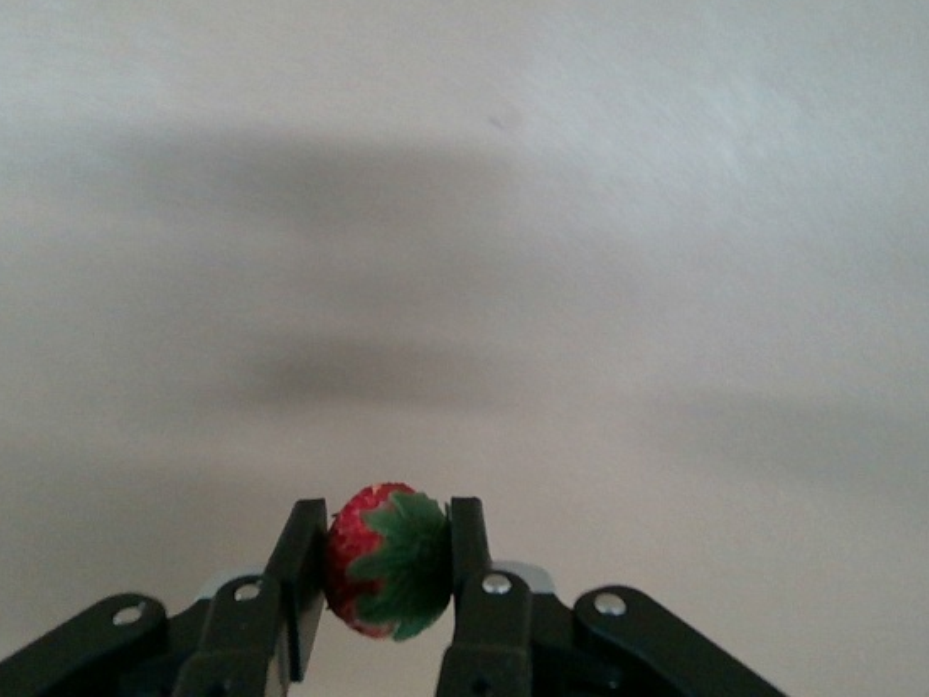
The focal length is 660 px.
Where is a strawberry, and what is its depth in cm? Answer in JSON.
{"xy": [380, 566], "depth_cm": 13.9}
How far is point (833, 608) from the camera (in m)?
0.293
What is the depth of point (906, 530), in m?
0.281
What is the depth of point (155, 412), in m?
0.311
